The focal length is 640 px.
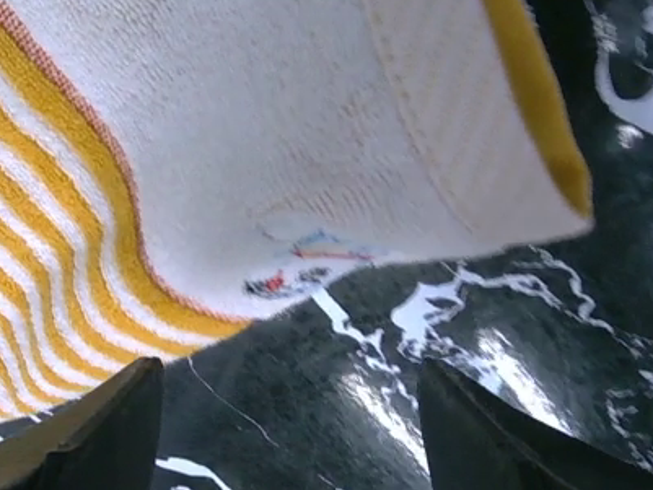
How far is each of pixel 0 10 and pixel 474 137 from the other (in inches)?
4.05

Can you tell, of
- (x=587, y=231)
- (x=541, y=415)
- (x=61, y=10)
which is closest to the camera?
(x=61, y=10)

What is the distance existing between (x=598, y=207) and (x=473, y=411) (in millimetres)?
68

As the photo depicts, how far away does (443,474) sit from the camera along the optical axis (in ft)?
0.410

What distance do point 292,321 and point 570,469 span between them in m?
0.119

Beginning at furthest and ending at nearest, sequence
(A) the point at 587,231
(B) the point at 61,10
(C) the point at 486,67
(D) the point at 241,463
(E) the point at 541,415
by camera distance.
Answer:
(D) the point at 241,463 > (E) the point at 541,415 > (A) the point at 587,231 > (B) the point at 61,10 > (C) the point at 486,67

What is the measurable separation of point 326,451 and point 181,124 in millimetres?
141

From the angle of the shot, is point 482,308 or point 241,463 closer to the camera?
point 482,308

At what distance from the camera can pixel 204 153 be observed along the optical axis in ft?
0.473

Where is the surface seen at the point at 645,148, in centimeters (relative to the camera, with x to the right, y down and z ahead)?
(6.8, -2.0, 14.0)

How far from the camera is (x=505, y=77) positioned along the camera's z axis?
0.104m

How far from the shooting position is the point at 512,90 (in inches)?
4.14

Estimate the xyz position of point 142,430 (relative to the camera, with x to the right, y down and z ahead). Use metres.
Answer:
(-0.038, 0.039, 0.128)

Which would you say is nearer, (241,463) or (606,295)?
(606,295)

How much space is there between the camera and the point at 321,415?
220mm

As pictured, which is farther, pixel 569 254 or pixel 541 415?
pixel 541 415

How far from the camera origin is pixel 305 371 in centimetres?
20.7

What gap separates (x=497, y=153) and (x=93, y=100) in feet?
0.298

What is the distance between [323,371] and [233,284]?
0.057 meters

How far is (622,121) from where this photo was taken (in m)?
0.137

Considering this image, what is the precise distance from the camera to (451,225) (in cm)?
12.4

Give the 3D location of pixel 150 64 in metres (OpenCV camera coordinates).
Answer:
(-0.037, -0.038, 0.136)

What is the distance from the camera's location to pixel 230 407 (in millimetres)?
227
